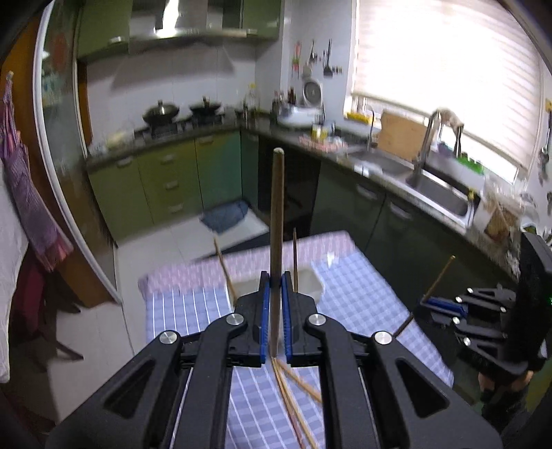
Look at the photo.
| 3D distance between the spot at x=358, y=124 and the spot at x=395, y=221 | 0.9 m. |
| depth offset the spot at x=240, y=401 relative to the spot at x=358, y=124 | -1.1 m. |
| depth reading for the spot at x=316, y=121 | 1.5 m. |
